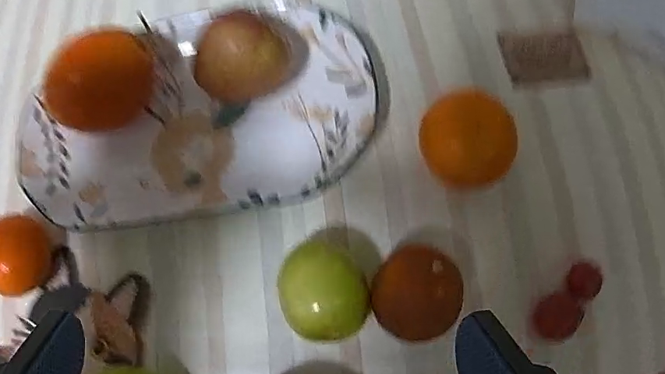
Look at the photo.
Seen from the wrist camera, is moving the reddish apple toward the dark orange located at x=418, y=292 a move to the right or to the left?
right
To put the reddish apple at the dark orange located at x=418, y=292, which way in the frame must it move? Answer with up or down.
down
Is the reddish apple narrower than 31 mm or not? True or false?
false
